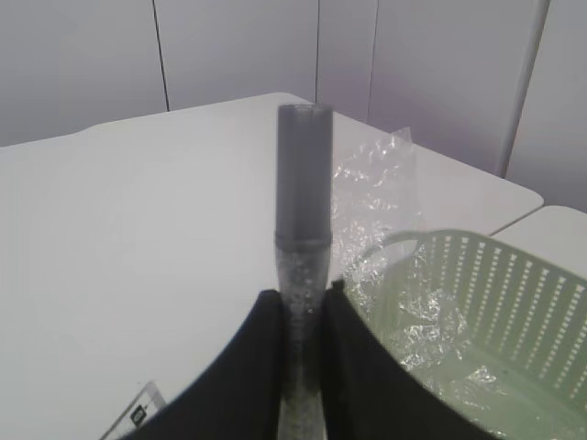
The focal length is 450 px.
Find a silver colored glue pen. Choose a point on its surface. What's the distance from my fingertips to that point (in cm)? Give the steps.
Where the fingertips would meet: at (304, 338), depth ≈ 12.0 cm
Silver colored glue pen: at (303, 230), depth ≈ 10.0 cm
Forward = object depth - fingertip depth = 10.0 - 12.0 = -2.0 cm
Right of the fingertips ≈ -0.1 cm
Down from the fingertips ≈ -3.0 cm
Distance = sqrt(forward^2 + right^2 + down^2) = sqrt((-2.0)^2 + (-0.1)^2 + (-3.0)^2) = 3.6 cm
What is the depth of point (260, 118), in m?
0.84
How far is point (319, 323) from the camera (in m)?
0.11
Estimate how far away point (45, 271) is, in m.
0.44
